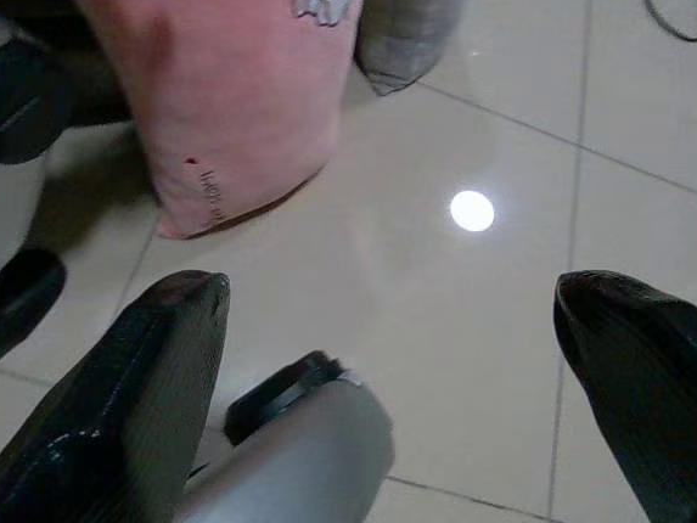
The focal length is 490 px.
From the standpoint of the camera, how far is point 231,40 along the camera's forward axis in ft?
1.20

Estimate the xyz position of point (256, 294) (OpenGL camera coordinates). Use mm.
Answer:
(-110, -40, -591)

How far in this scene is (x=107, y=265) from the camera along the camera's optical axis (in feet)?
1.87

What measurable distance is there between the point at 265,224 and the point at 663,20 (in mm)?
863

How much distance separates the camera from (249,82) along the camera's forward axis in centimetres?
40.6

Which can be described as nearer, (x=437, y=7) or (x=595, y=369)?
(x=595, y=369)

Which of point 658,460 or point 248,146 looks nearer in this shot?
point 658,460

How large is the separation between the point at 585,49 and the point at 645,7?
0.20m

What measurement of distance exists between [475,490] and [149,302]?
1.946 ft

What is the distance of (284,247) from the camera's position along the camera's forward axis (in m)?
0.61

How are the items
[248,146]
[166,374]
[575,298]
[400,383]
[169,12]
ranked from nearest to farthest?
[166,374] < [575,298] < [169,12] < [248,146] < [400,383]

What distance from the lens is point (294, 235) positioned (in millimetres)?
623

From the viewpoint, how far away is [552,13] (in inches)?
33.81

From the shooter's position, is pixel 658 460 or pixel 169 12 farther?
pixel 169 12

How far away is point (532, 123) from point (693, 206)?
309mm

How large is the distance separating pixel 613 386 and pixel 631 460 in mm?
11

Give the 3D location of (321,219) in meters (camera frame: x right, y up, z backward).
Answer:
(-0.035, 0.054, -0.637)

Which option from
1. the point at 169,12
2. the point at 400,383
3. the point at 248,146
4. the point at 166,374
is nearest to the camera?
the point at 166,374

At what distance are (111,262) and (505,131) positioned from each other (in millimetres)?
587

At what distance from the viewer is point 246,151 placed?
1.577 feet

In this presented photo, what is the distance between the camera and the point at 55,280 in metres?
0.55

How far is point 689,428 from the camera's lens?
0.07 meters

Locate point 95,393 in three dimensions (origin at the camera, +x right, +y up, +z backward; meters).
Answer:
(-0.031, -0.016, -0.061)
